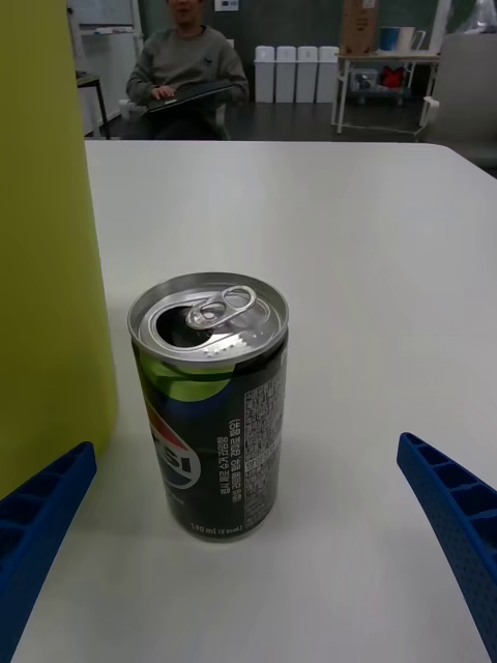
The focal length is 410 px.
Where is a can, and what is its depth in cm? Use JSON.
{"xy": [212, 371], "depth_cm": 11.7}
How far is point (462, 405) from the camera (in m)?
0.233
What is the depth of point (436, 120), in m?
2.159
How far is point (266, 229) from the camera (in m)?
0.438
